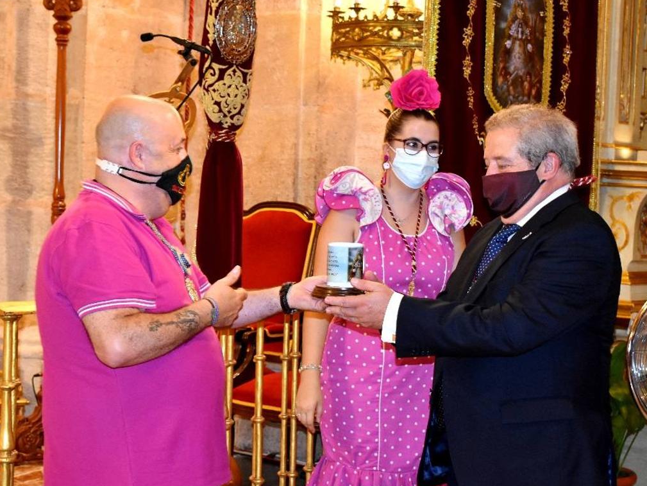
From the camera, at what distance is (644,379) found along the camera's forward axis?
4012 millimetres

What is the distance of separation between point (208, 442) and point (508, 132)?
114 cm

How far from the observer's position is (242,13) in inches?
180

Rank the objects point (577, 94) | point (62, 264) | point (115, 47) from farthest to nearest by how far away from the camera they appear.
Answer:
point (115, 47) → point (577, 94) → point (62, 264)

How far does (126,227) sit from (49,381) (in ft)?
1.42

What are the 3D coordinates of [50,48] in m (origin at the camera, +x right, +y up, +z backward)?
(-1.52, 1.08, -6.34)

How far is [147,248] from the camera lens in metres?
2.84

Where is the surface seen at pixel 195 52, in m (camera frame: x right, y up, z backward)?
(-0.71, 1.06, -6.31)

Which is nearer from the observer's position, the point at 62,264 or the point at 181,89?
the point at 62,264

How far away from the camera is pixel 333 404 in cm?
374

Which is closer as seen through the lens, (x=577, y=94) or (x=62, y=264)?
(x=62, y=264)

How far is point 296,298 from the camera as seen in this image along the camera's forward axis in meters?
3.37

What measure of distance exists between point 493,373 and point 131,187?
3.44 feet

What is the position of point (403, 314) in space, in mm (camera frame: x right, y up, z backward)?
(212, -190, -3027)

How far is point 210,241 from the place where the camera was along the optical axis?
14.8 ft

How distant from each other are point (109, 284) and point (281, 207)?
3440 millimetres

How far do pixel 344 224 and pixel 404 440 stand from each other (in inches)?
28.9

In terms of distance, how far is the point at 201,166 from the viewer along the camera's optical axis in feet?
22.4

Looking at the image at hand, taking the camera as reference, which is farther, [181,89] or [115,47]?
[115,47]

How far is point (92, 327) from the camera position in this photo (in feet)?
8.72

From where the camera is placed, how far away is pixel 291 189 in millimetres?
6781

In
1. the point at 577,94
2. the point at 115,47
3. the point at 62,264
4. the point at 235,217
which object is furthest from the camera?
the point at 115,47

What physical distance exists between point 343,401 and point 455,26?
2024 millimetres
